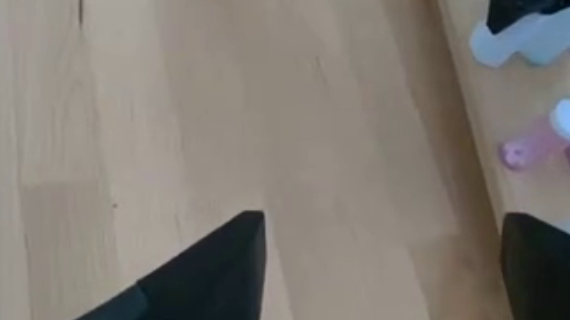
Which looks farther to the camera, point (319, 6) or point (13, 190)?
point (319, 6)

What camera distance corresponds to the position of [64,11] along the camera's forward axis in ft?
1.292

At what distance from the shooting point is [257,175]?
0.387 m

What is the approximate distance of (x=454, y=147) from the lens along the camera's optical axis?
0.446 metres

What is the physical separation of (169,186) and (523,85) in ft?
0.903

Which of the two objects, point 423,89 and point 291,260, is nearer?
point 291,260

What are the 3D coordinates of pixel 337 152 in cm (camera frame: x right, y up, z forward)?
(3.8, 0.5, 41.3)

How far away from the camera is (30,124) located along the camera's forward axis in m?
0.356

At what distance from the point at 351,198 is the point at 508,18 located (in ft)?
0.526

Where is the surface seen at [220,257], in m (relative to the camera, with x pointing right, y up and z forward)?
(-0.009, -0.014, 0.085)

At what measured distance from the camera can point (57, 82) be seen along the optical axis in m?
0.372

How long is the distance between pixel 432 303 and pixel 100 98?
257 mm

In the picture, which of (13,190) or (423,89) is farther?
(423,89)

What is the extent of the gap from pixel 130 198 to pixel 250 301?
275mm

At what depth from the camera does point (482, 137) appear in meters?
0.404

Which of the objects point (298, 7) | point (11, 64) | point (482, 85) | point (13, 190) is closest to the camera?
point (13, 190)

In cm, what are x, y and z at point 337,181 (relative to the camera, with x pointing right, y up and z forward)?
(3.8, -1.5, 40.3)

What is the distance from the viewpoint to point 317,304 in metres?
0.364

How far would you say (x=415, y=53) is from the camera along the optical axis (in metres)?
0.475

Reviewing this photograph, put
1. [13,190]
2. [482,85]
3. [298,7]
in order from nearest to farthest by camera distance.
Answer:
1. [13,190]
2. [482,85]
3. [298,7]

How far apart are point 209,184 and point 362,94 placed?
0.142 metres

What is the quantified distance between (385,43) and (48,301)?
0.309 meters

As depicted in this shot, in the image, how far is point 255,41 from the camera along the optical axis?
16.97 inches
